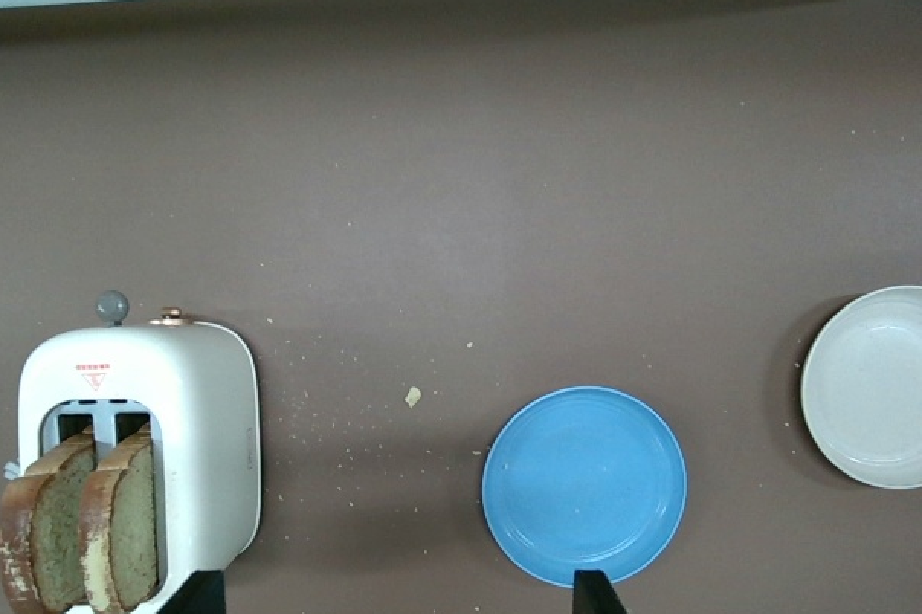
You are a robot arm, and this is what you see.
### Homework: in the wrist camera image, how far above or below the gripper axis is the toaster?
up 2.8cm

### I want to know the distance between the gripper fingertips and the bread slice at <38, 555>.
31.4cm

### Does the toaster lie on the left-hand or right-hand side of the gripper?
left

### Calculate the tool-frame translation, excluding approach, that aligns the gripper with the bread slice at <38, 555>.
left 23.7cm, down 7.6cm

